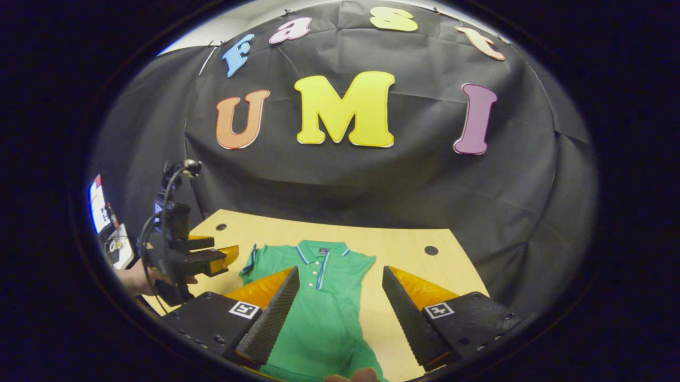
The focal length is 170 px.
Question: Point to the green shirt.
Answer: (323, 313)

